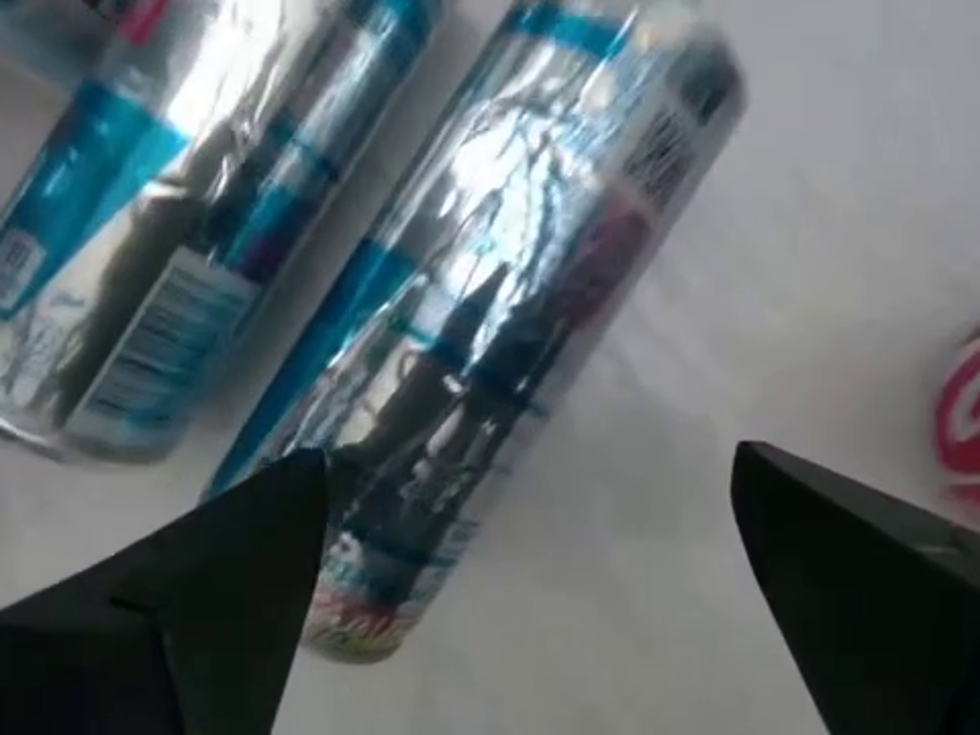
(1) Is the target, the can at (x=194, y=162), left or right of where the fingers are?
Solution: Left.
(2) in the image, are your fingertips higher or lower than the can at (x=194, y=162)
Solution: Lower.
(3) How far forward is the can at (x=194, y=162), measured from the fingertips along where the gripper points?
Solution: 2.9cm.
